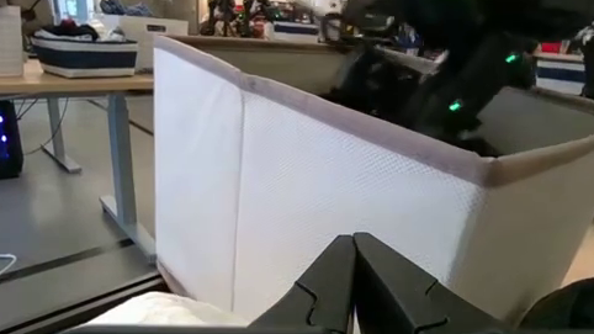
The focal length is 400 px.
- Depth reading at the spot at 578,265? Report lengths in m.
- Depth: 0.50 meters.
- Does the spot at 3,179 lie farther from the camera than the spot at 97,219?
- yes
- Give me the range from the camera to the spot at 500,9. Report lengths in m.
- Somewhere near 0.30 meters.
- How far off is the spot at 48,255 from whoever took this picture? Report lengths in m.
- Close to 1.85 meters.
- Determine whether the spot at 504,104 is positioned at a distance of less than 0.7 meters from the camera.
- yes
